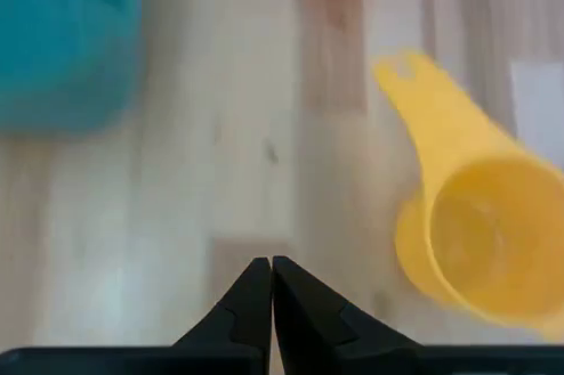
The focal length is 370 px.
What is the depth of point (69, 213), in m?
0.201
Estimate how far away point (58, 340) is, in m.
0.191
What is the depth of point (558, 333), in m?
0.192
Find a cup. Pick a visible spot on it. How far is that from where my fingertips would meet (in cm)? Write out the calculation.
Where the fingertips would meet: at (270, 273), depth ≈ 11.0 cm
Cup: at (490, 257), depth ≈ 19.6 cm
Forward = object depth - fingertip depth = 19.6 - 11.0 = 8.6 cm
Right of the fingertips ≈ 12.6 cm
Down from the fingertips ≈ 0.6 cm
Distance = √(forward² + right² + down²) = √(8.6² + 12.6² + 0.6²) = 15.3 cm
